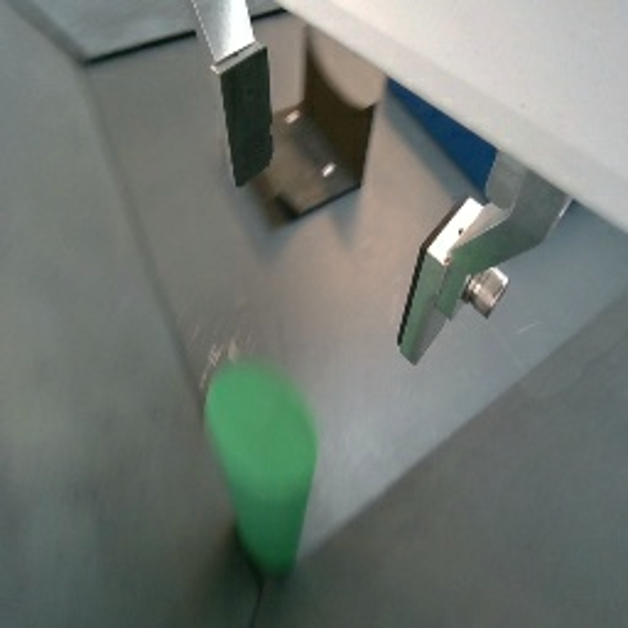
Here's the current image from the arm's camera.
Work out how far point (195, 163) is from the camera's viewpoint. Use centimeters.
That's 40.8 centimeters.

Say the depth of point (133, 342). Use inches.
Looks like 10.7 inches.

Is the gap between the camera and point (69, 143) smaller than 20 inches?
Yep.

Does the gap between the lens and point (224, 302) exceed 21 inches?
Nope.

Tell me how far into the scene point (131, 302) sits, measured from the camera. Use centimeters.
Roughly 29.2 centimeters.

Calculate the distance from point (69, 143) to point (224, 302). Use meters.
About 0.187 meters apart.

